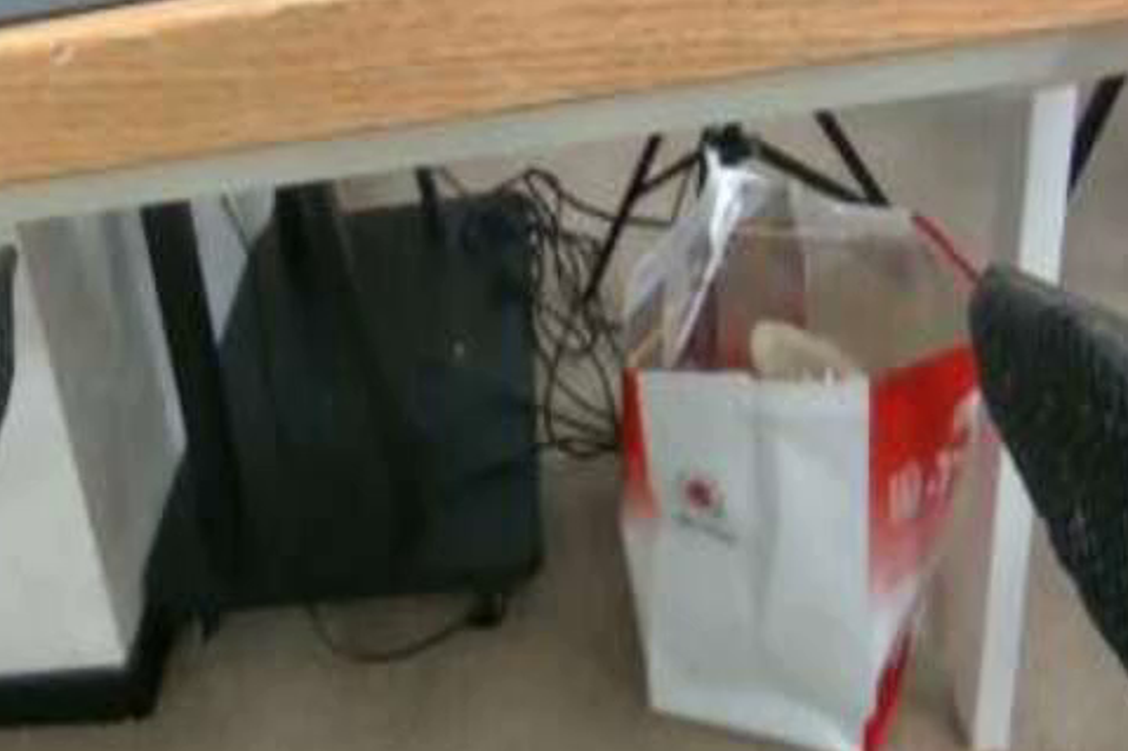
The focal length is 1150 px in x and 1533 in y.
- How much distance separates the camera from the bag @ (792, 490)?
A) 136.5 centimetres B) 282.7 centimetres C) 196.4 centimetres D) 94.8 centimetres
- D) 94.8 centimetres
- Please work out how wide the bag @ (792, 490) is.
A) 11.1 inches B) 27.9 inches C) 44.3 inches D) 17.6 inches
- A) 11.1 inches
